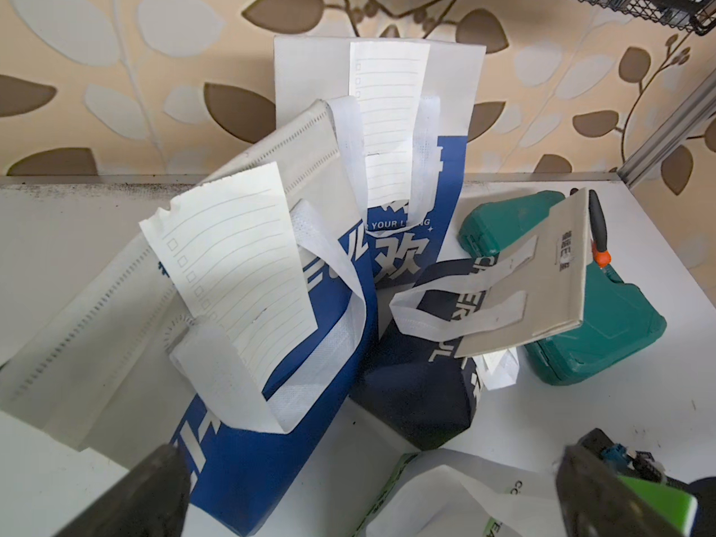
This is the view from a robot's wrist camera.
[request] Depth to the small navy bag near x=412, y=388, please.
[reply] 0.323 metres.
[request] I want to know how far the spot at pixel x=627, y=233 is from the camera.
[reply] 0.648 metres.
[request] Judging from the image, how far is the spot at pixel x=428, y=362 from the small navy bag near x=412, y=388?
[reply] 0.038 metres.
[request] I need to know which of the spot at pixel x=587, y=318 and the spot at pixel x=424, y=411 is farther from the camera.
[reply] The spot at pixel x=587, y=318.
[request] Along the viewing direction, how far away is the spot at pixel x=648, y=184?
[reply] 0.750 metres.
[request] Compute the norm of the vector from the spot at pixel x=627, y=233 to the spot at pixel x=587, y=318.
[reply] 0.296 metres.
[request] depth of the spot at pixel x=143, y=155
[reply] 0.505 metres.
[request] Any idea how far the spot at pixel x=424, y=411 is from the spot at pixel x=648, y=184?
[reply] 0.740 metres.
